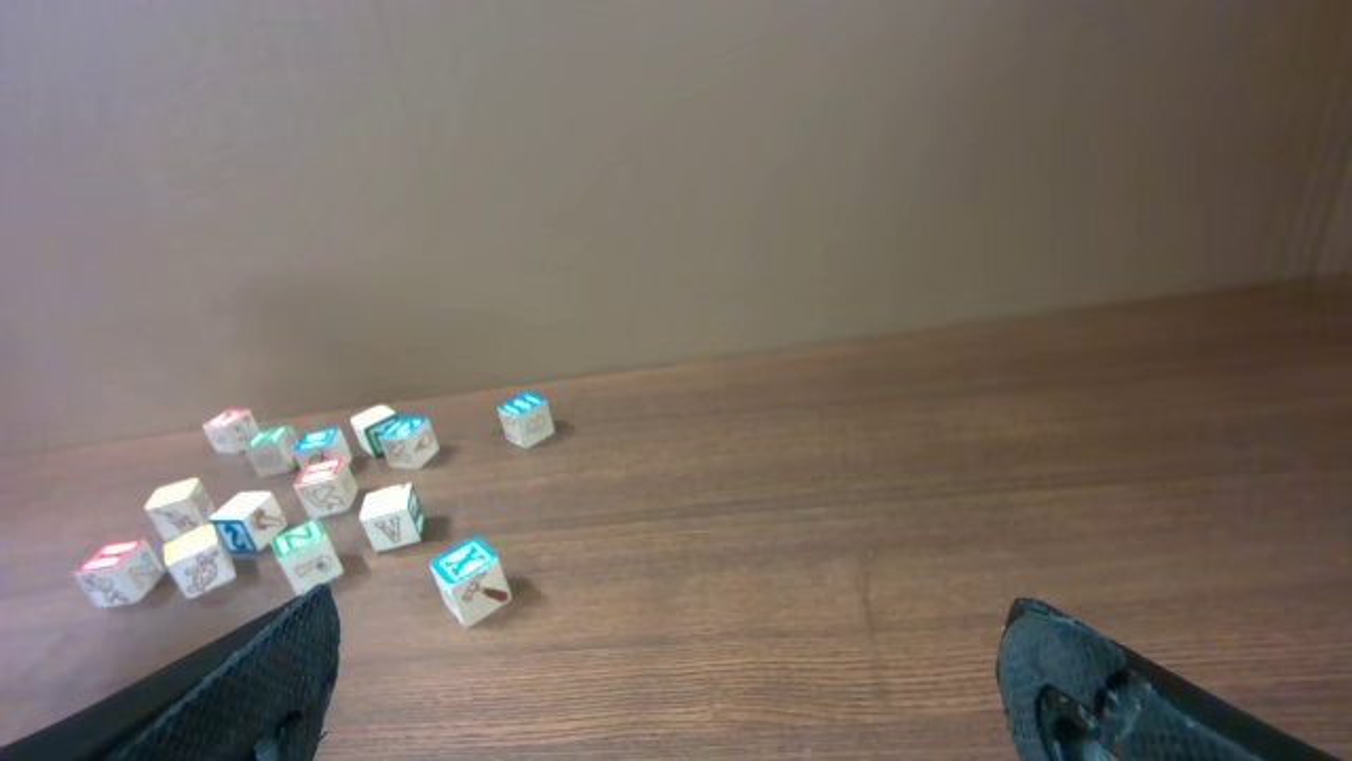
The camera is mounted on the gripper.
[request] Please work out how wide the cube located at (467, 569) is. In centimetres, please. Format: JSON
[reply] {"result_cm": 3.1}
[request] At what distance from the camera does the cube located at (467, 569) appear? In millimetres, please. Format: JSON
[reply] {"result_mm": 362}
